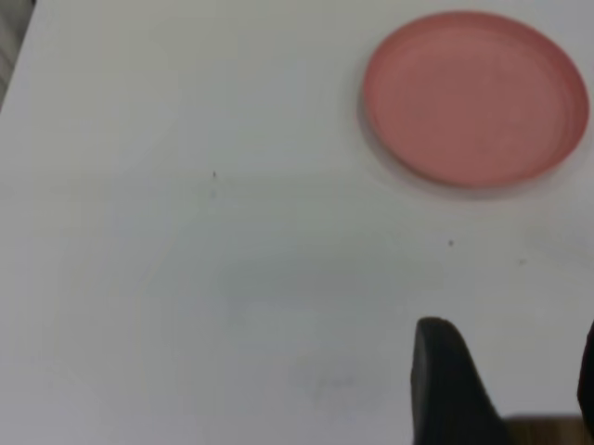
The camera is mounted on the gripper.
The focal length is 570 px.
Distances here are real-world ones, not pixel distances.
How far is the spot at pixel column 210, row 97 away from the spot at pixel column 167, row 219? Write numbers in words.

one hundred thirty-three millimetres

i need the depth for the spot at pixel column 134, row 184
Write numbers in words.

five hundred two millimetres

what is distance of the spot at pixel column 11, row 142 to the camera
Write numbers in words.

five hundred twenty-three millimetres

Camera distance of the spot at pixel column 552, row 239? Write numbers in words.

four hundred sixty-eight millimetres

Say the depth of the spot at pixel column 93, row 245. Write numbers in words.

four hundred seventy-six millimetres

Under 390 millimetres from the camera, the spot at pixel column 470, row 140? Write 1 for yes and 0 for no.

0

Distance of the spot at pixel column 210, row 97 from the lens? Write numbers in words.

five hundred forty-three millimetres

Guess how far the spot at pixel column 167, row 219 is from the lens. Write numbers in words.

four hundred eighty-six millimetres

